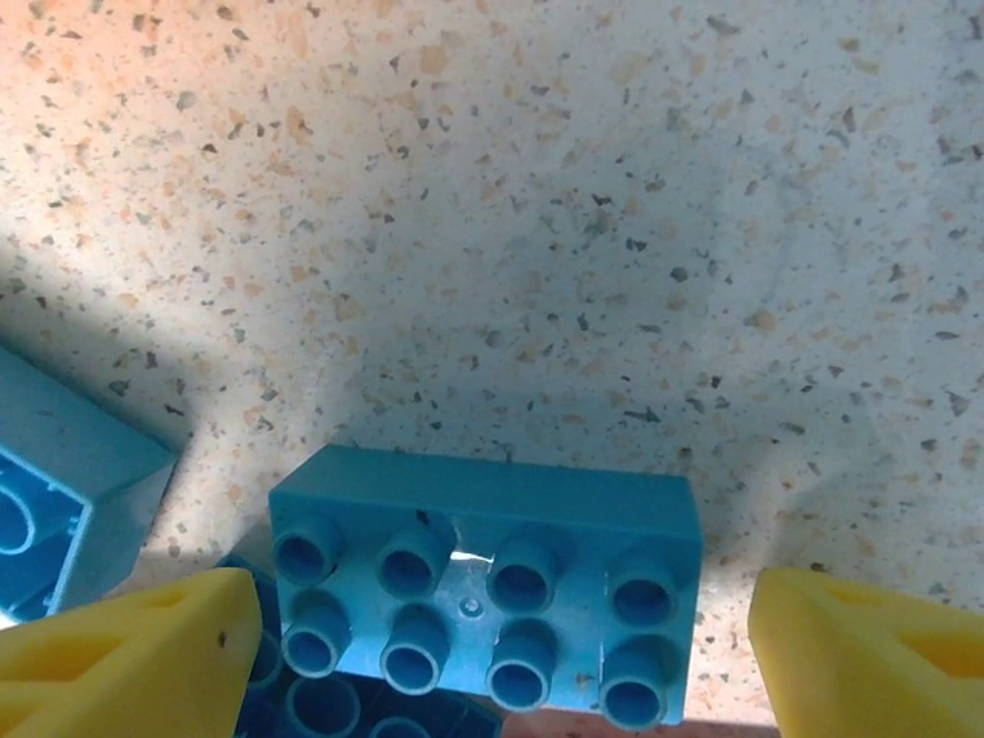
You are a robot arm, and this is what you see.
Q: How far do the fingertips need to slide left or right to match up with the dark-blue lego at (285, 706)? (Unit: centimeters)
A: Left by 3.8 centimeters
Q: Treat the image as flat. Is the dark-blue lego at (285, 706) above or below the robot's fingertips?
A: Below
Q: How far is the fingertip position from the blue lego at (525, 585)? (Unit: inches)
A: 0.4 inches
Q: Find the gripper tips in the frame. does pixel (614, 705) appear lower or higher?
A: Lower
